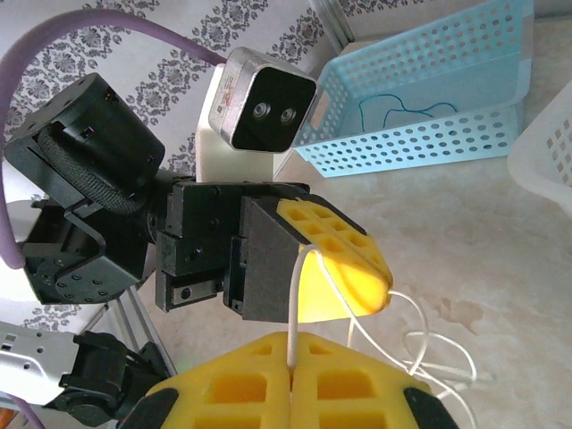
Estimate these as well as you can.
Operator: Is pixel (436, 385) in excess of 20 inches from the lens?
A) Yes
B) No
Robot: B)
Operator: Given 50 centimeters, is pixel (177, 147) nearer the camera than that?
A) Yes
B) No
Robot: B)
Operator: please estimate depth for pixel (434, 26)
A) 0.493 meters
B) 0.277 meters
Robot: A)
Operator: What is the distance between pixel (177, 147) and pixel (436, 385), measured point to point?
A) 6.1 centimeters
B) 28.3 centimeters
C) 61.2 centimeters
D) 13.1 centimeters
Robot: C)
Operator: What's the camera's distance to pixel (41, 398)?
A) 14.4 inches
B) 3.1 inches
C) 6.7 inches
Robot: A)
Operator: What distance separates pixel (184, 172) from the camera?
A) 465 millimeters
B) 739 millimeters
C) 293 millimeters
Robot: B)
